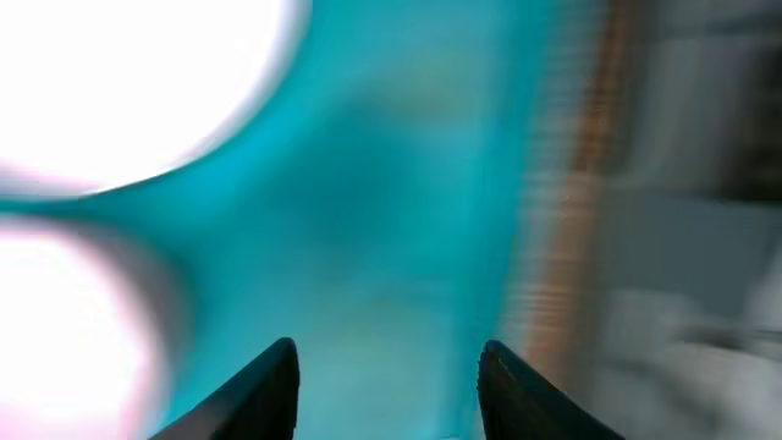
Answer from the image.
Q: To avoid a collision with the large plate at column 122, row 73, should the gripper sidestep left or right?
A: Right
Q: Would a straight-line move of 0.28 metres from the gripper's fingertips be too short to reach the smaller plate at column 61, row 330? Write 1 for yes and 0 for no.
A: 0
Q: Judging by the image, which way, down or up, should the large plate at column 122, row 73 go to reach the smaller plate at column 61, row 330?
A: Down
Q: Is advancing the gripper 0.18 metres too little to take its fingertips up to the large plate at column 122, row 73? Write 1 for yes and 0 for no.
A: 0
